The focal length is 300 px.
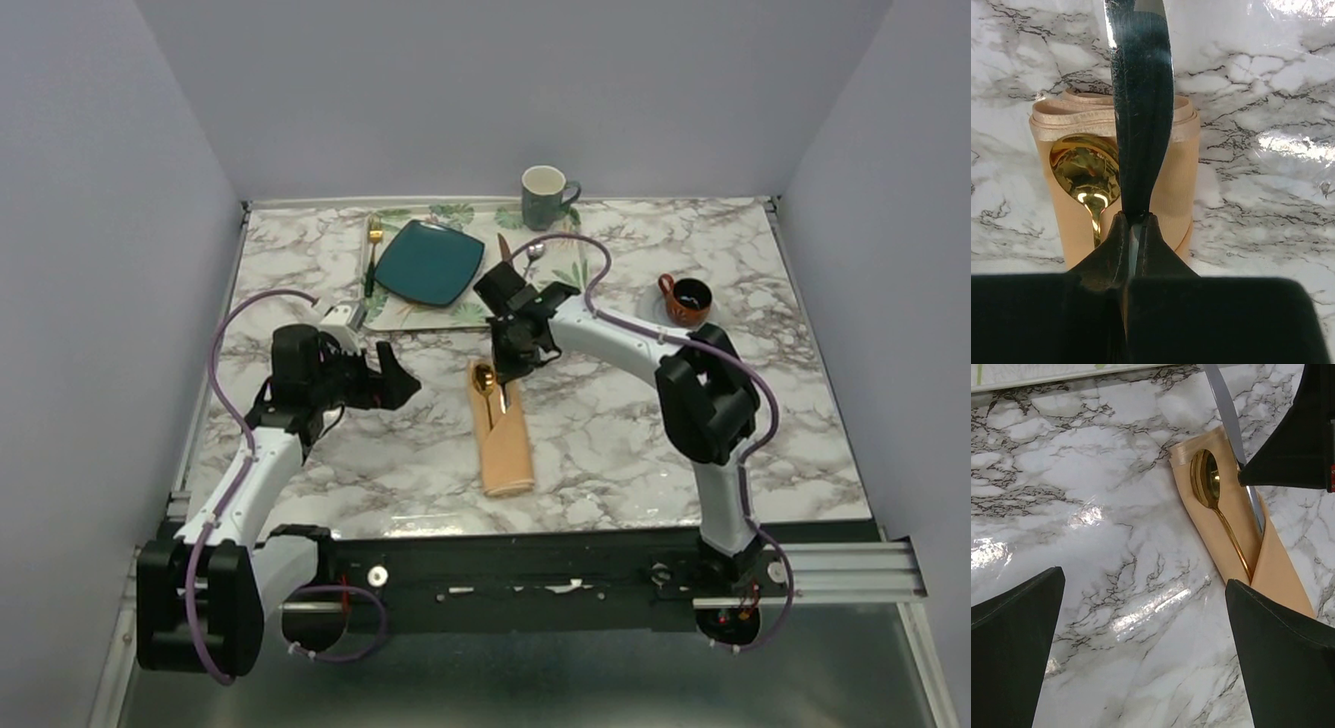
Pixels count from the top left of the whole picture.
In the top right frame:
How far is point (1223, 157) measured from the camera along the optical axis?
16.1 centimetres

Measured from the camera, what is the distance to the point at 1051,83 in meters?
0.157

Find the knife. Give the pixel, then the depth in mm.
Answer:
(1142, 114), 113 mm

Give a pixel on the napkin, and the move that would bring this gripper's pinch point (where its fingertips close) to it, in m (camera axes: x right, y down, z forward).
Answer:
[1175,182], offset (0.019, -0.020, 0.006)

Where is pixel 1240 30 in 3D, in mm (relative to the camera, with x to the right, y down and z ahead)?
(38, -67, 130)

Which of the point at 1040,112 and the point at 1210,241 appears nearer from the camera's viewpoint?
the point at 1040,112

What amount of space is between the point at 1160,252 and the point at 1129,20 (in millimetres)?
75

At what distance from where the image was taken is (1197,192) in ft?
0.573

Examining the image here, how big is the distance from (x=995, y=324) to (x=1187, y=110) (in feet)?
0.385

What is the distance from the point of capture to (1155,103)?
112 mm

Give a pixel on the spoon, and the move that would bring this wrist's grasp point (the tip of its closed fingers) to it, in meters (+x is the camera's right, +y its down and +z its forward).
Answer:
(1085,171), offset (-0.028, -0.026, 0.004)

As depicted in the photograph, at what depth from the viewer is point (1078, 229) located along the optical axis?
0.604ft

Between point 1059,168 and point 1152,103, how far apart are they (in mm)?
66

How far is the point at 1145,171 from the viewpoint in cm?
12.6

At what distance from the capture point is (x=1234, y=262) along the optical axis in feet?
0.644

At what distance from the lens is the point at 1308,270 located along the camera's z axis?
0.189 metres

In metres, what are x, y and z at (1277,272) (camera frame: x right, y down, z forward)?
(0.082, 0.060, 0.195)

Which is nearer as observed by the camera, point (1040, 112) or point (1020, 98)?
point (1040, 112)

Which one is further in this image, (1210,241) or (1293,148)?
(1210,241)

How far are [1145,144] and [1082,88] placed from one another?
60 mm
